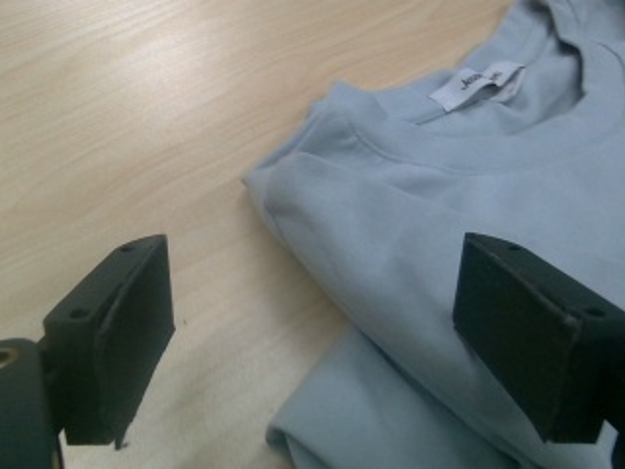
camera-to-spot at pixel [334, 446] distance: 10.3 centimeters
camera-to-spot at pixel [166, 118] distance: 18.5 centimeters
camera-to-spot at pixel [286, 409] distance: 12.7 centimeters
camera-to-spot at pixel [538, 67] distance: 22.8 centimeters
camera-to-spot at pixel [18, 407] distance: 5.0 centimeters
